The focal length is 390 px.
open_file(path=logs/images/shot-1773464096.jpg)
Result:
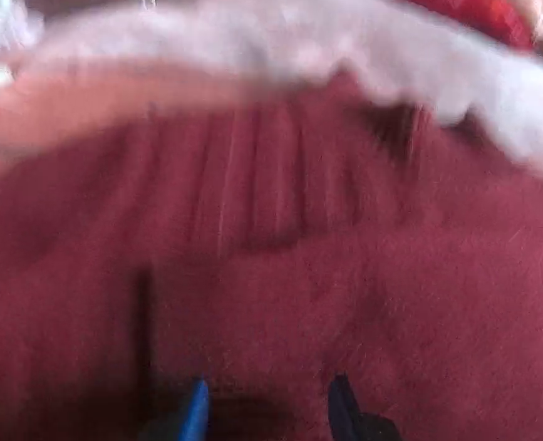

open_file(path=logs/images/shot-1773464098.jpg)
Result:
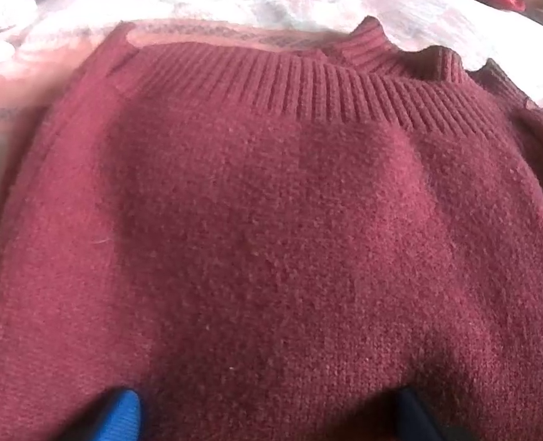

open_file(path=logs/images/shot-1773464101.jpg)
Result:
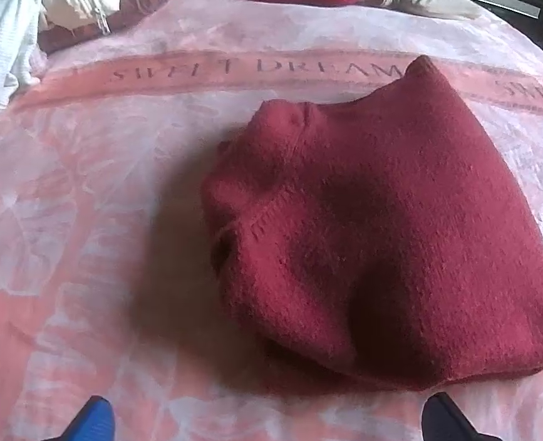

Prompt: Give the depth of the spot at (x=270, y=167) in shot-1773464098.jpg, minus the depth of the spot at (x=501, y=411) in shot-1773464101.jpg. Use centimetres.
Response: -5 centimeters.

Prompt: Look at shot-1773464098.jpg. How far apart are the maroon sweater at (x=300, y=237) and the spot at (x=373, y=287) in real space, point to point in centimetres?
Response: 3 centimeters.

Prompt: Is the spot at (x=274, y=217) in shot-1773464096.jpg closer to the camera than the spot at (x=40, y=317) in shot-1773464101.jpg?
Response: Yes.

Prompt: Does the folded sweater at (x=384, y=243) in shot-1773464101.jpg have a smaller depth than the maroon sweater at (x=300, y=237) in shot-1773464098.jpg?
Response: No.

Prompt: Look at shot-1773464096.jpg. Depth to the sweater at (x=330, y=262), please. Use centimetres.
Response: 16 centimeters.

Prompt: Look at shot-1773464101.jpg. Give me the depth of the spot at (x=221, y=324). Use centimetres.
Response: 24 centimeters.

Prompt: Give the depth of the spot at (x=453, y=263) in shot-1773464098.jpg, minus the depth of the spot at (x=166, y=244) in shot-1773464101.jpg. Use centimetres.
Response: -16 centimeters.

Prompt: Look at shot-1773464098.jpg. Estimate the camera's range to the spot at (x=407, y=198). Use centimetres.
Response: 14 centimeters.

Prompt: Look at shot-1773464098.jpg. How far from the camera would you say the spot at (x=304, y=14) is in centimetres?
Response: 28 centimeters.

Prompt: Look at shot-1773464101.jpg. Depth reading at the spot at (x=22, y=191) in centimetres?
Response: 34 centimeters.

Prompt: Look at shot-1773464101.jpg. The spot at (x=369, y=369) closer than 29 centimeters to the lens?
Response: Yes.

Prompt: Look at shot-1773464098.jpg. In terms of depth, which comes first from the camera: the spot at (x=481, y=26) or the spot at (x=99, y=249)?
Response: The spot at (x=99, y=249).

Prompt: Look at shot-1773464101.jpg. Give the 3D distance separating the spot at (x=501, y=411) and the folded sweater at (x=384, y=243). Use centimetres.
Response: 14 centimeters.

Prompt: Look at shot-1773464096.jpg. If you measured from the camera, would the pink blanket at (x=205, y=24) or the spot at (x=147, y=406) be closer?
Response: The spot at (x=147, y=406).

